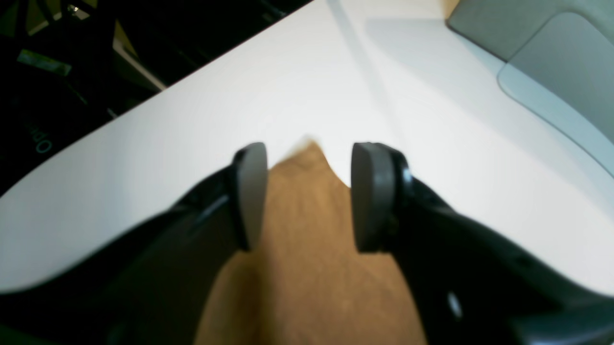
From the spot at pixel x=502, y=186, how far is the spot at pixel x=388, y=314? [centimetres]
Approximately 20.0 centimetres.

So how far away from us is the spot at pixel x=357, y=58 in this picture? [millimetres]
Approximately 367 millimetres.

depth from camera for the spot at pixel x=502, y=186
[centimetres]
Approximately 29.4 centimetres.

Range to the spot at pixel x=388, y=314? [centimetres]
Approximately 21.3 centimetres.

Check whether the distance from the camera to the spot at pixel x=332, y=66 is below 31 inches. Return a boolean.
True

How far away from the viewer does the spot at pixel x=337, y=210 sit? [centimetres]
Approximately 25.3 centimetres.

